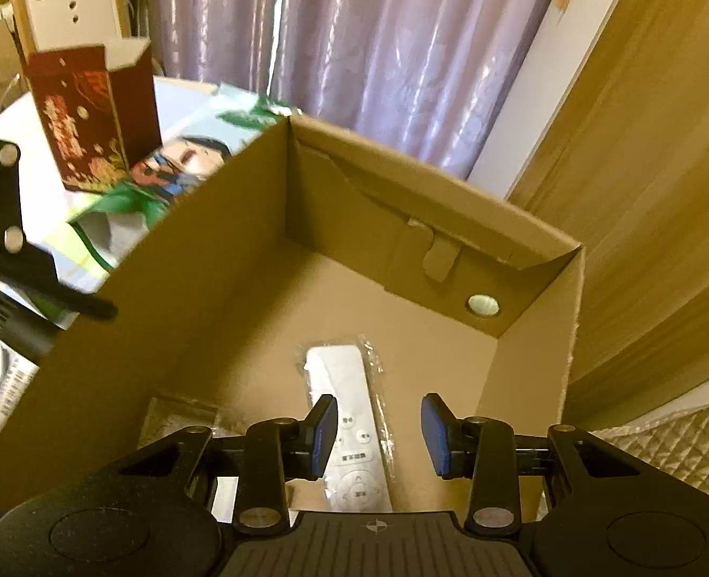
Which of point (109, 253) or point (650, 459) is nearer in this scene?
point (109, 253)

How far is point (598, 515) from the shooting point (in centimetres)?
4.6

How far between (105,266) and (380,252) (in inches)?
8.95

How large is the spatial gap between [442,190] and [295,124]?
101 millimetres

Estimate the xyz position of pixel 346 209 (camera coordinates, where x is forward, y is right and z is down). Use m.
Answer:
(0.273, -0.006, -0.054)

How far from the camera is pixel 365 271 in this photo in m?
0.316

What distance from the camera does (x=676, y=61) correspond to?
0.217 m

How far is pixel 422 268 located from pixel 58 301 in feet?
0.759

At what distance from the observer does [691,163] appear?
0.899ft

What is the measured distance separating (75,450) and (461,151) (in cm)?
129.1

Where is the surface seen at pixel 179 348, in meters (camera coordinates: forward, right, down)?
(0.242, -0.115, 0.038)

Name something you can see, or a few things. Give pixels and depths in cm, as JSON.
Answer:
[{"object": "dark red gift box", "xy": [92, 114], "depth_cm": 25.3}, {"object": "bagged remote", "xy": [351, 418], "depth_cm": 24.0}, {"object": "wooden panel", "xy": [670, 152], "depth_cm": 28.0}, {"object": "printed bag", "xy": [175, 168], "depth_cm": 27.0}]

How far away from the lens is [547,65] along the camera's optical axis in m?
0.470

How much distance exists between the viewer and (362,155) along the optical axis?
232 millimetres

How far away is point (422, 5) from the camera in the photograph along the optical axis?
0.925 meters

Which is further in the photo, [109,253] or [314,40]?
[314,40]

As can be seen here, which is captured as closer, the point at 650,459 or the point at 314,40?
the point at 650,459

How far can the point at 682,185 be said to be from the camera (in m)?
0.296
